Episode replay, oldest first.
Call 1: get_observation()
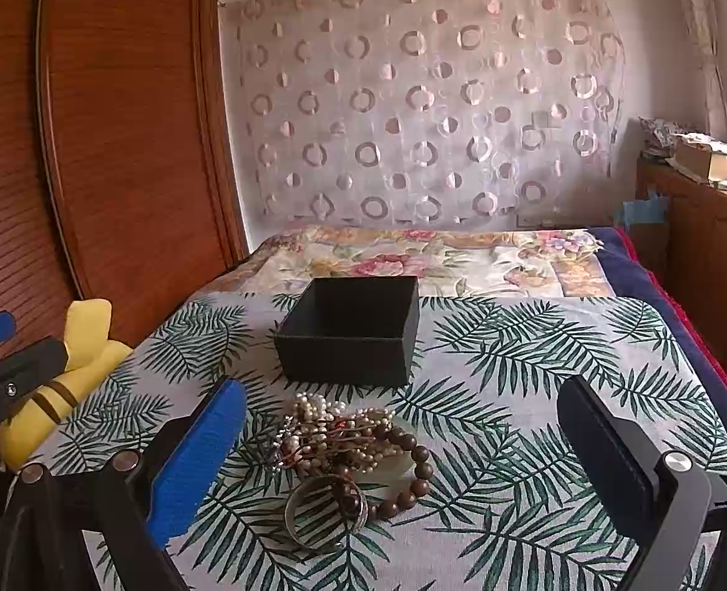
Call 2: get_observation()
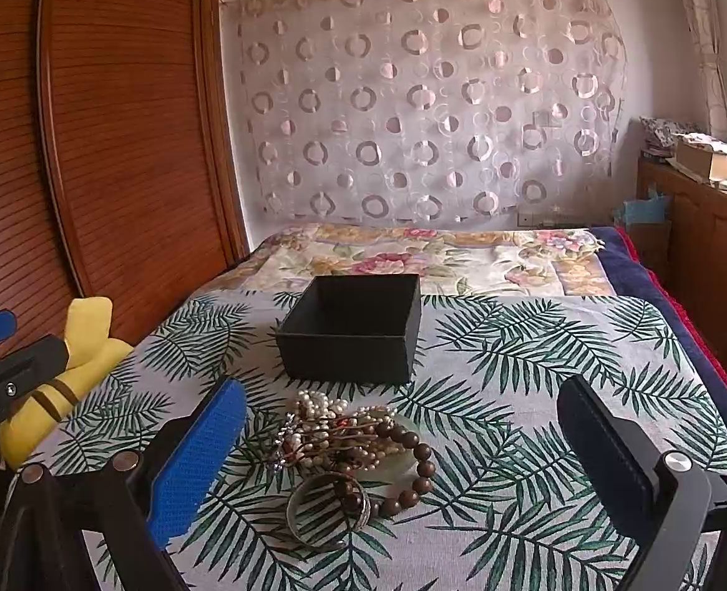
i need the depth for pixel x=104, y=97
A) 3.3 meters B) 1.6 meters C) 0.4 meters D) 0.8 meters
D
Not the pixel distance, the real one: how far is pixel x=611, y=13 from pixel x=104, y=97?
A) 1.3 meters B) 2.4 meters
B
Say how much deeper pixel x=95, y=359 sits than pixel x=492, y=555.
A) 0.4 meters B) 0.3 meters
A
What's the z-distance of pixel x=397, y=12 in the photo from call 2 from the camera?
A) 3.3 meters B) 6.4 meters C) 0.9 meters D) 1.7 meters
D
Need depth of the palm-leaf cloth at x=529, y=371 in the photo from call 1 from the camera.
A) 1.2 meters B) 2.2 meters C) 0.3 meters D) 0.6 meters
C
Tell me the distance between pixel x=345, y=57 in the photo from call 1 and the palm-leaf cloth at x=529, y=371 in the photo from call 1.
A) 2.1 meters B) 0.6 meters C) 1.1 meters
A
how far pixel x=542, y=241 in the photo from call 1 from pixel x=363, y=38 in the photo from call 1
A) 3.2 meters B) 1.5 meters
B
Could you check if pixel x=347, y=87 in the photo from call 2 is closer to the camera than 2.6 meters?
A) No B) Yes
B
